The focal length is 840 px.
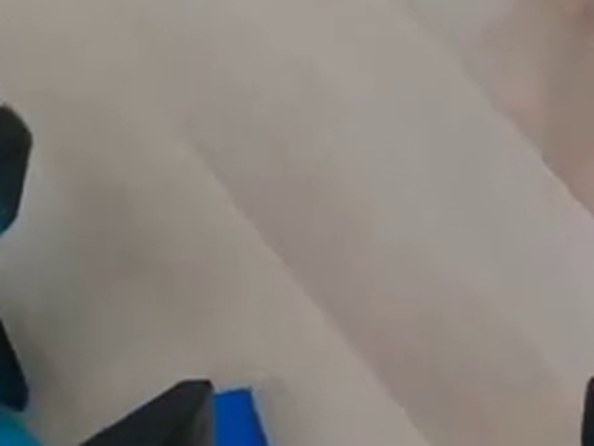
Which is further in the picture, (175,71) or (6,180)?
(175,71)

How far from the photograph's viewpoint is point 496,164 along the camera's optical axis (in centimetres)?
29.3

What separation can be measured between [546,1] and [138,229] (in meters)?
0.17

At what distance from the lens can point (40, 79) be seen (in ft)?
1.14

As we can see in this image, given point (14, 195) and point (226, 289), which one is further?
point (226, 289)

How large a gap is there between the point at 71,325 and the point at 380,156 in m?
0.14

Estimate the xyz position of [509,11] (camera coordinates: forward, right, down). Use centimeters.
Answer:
(30.0, 7.5, -7.4)

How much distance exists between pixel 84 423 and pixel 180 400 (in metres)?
0.24

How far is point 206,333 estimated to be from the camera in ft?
1.02

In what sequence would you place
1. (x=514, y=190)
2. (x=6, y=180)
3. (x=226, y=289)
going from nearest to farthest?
(x=6, y=180), (x=514, y=190), (x=226, y=289)

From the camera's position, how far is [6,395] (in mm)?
306

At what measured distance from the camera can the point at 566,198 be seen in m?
0.28

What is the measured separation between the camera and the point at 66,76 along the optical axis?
0.34 metres

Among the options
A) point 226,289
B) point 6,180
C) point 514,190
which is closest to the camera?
point 6,180

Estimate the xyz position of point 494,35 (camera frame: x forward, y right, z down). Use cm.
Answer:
(30.0, 7.0, -6.6)

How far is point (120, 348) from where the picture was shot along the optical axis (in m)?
0.32

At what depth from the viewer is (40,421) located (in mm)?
325

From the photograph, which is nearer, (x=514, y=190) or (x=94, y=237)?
(x=514, y=190)

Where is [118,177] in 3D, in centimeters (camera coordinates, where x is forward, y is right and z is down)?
(33.1, -6.9, -1.7)

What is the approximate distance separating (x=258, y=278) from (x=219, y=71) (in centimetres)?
8.1

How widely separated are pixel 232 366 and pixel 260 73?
0.360ft

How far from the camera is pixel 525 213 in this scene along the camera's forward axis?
0.29 metres

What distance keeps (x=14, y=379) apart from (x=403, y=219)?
5.99 inches
